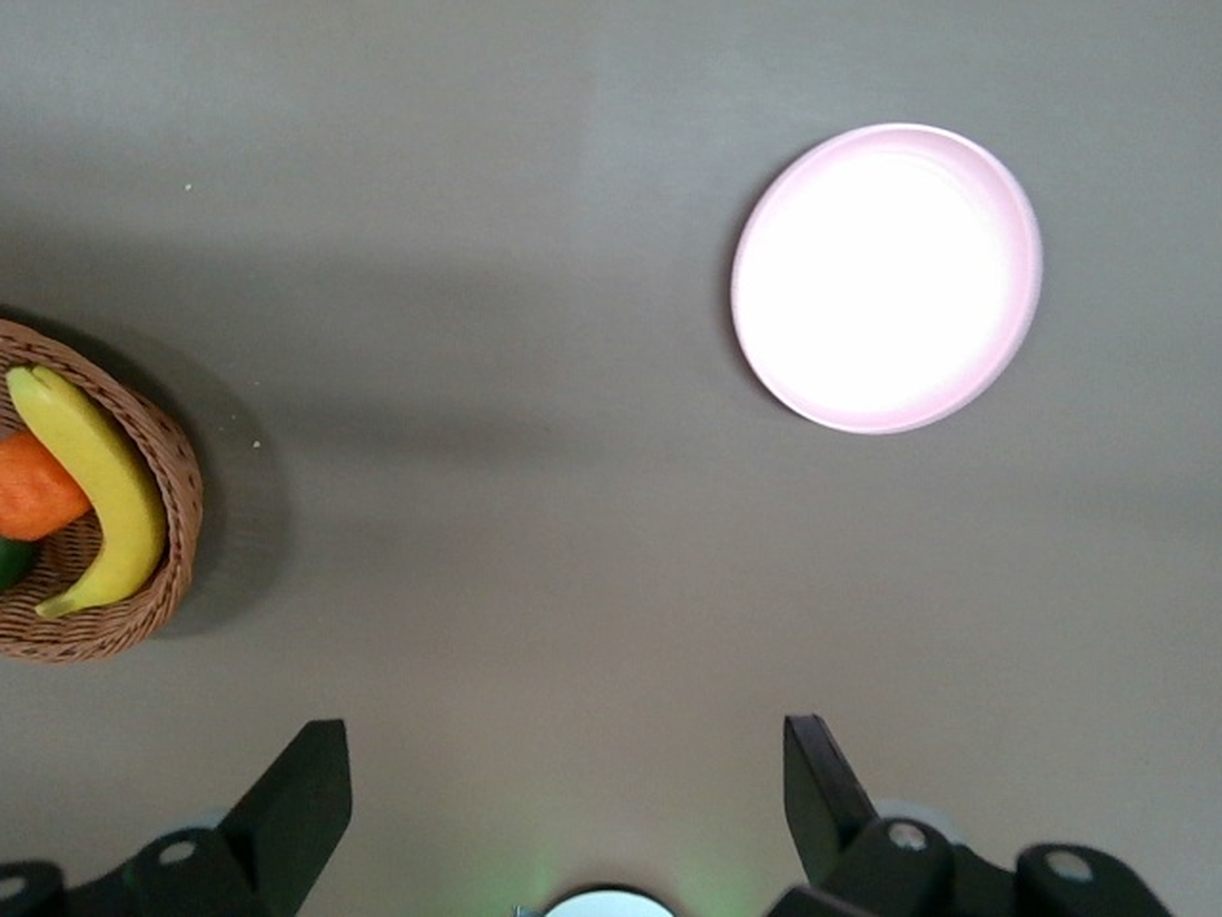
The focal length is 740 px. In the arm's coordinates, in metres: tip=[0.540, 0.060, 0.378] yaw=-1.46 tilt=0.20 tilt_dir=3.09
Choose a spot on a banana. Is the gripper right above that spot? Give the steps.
Banana: at (73, 428)
Going straight down, the gripper lands at: (611, 380)
Error right in the image ≈ -0.335 m
Error up in the image ≈ -0.009 m
Image right, in the arm's axes = (cos(yaw), sin(yaw)) = (cos(-1.46), sin(-1.46)) = (0.111, -0.994)
Image up, in the arm's axes = (-sin(yaw), cos(yaw)) = (0.994, 0.111)
Move = error right × image right + error up × image up = -0.335 × (0.111, -0.994) + (-0.009) × (0.994, 0.111) = (-0.046, 0.332) m
Goal = tip + move = (0.540, 0.060) + (-0.046, 0.332) = (0.494, 0.392) m
Distance to move = √((-0.046)² + 0.332²) = 0.335 m
Lined up (within 0.02 m)? 0.335 ≥ 0.02, so no
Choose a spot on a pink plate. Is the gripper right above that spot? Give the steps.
Pink plate: at (888, 262)
Going straight down, the gripper lands at: (611, 380)
Error right in the image ≈ 0.186 m
Error up in the image ≈ 0.080 m
Image right, in the arm's axes = (cos(yaw), sin(yaw)) = (cos(-1.46), sin(-1.46)) = (0.111, -0.994)
Image up, in the arm's axes = (-sin(yaw), cos(yaw)) = (0.994, 0.111)
Move = error right × image right + error up × image up = 0.186 × (0.111, -0.994) + 0.080 × (0.994, 0.111) = (0.100, -0.176) m
Goal = tip + move = (0.540, 0.060) + (0.100, -0.176) = (0.640, -0.116) m
Distance to move = √(0.100² + (-0.176)²) = 0.202 m
Lined up (within 0.02 m)? 0.202 ≥ 0.02, so no
